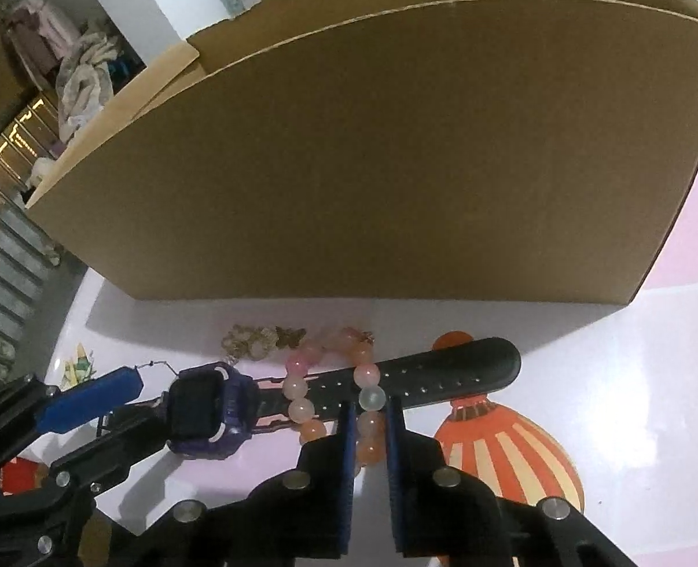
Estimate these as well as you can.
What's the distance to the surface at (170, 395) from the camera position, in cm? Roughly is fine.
15 centimetres from the camera.

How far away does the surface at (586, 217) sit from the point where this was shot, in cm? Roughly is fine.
Somewhere near 8 centimetres.

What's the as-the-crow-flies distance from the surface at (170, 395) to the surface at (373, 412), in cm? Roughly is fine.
~10 centimetres

